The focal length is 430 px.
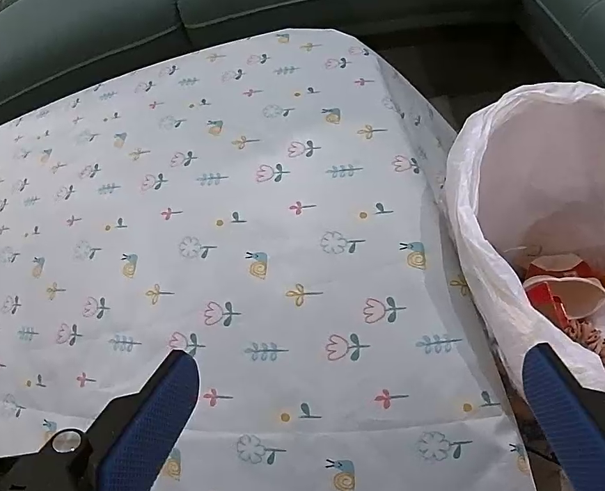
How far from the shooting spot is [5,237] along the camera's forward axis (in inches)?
13.03

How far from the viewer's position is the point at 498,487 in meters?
0.177

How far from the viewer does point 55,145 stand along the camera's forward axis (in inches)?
14.96

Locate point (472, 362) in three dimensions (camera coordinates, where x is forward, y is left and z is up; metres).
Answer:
(0.212, -0.090, -0.065)

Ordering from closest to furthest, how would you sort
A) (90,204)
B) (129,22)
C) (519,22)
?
(90,204) → (129,22) → (519,22)

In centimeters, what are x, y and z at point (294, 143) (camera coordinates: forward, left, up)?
(31.5, 0.7, 7.6)

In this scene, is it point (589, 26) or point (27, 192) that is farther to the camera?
point (589, 26)

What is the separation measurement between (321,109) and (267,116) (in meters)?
0.044

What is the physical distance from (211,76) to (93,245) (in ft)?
0.632

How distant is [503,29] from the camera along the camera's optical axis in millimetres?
976

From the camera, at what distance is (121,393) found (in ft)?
0.789

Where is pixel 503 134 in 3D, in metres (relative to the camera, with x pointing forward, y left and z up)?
(0.272, -0.141, 0.079)

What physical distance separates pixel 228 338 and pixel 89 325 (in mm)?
107

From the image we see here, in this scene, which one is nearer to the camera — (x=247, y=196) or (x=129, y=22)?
(x=247, y=196)

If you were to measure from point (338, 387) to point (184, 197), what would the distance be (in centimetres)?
17.6

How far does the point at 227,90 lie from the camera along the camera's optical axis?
1.203 ft

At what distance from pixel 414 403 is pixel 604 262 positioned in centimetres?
30.5

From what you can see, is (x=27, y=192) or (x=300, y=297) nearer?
(x=300, y=297)

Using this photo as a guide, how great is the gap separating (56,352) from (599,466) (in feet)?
1.021

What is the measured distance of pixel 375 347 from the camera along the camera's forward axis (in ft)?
0.753

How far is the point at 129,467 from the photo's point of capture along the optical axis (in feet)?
0.252

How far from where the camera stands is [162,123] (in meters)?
0.359

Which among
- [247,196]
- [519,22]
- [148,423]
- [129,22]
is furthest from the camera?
[519,22]
